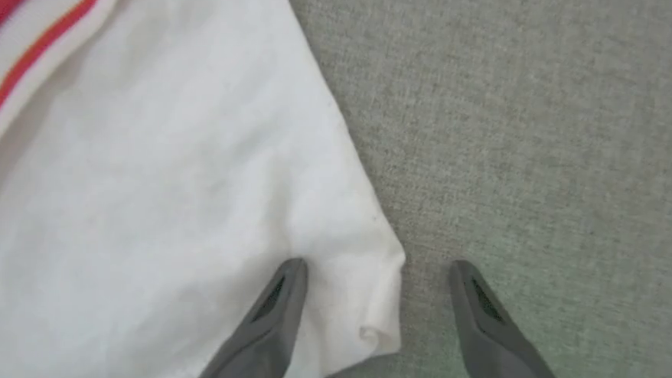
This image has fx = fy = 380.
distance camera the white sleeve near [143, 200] About 3.9 in
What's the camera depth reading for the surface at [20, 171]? About 4.0 in
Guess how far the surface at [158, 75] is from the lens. About 4.1 in
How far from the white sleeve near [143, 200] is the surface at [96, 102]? About 1.1 in
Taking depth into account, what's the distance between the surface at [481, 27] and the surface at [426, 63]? About 0.8 in
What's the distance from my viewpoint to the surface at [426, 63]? About 4.1 in
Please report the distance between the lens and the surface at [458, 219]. About 3.8 in
